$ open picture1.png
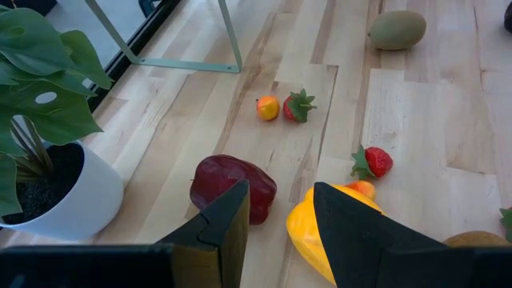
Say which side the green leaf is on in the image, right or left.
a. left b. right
a. left

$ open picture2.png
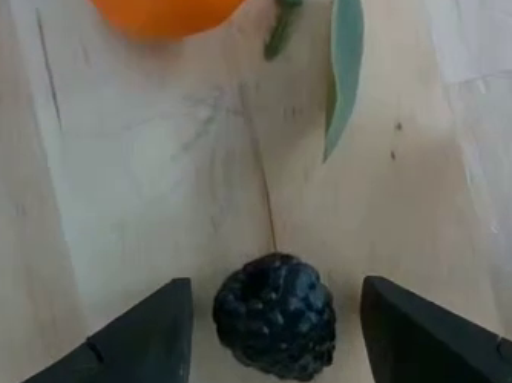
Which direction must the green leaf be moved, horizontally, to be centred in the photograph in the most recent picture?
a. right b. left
b. left

